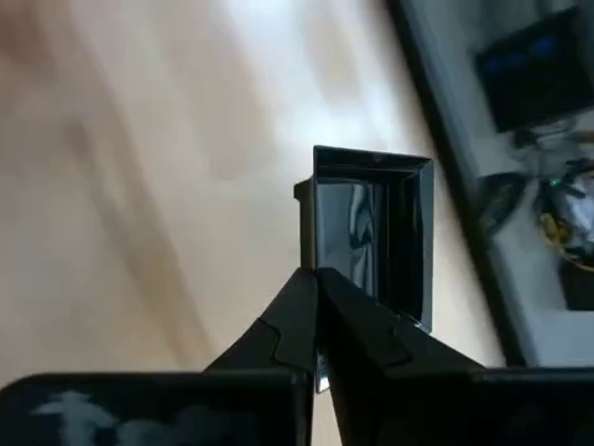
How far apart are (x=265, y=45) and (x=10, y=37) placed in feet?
0.386

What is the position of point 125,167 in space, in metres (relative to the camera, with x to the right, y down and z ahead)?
(-0.069, -0.022, 0.159)

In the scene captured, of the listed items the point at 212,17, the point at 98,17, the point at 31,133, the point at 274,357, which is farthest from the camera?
the point at 212,17

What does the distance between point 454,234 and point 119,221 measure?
0.247 metres

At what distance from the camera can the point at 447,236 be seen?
0.304m

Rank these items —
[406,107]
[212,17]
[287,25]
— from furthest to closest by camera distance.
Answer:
1. [406,107]
2. [287,25]
3. [212,17]

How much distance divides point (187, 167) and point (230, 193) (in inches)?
0.93

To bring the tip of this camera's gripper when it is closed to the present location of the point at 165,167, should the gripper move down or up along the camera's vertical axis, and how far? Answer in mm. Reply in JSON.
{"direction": "up", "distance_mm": 42}

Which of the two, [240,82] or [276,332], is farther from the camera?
[240,82]

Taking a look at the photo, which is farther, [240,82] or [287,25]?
[287,25]

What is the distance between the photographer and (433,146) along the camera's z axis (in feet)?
1.014

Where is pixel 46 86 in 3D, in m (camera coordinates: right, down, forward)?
(-0.093, -0.051, 0.146)

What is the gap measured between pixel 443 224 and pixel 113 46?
0.243m

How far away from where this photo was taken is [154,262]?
16.1cm

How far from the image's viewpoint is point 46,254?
0.137 metres

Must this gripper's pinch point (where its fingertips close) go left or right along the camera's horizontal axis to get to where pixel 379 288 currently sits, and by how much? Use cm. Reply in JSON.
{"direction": "right", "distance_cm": 2.1}

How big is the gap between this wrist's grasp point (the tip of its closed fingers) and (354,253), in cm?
2.9

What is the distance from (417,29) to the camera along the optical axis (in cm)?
29.3

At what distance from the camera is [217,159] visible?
0.611 ft

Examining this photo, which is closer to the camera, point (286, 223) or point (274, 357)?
point (274, 357)

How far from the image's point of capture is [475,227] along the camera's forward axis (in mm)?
321

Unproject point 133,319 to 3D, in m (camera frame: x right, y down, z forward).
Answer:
(-0.063, 0.037, 0.152)

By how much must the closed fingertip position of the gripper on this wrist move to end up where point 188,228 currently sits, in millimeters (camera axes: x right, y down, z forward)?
(-54, -16, 63)

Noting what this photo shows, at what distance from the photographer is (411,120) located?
29.4 cm

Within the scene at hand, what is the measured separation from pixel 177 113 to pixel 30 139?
0.195 ft

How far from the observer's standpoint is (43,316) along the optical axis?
13.4 cm
